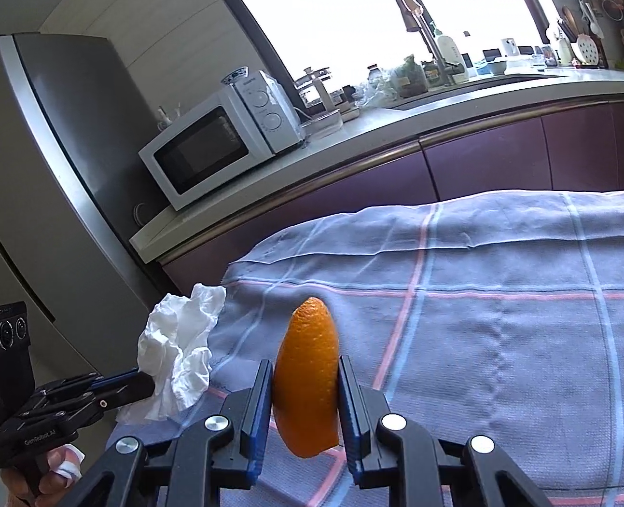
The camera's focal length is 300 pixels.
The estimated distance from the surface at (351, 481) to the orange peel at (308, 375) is ten centimetres.
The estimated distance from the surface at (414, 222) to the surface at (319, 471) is twenty-seven centimetres.
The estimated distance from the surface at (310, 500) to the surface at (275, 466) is four centimetres.
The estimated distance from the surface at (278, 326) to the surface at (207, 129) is sixty-nine centimetres.
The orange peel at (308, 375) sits ten centimetres from the camera.
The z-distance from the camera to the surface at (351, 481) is fourteen centimetres.
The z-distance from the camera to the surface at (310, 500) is thirteen centimetres.
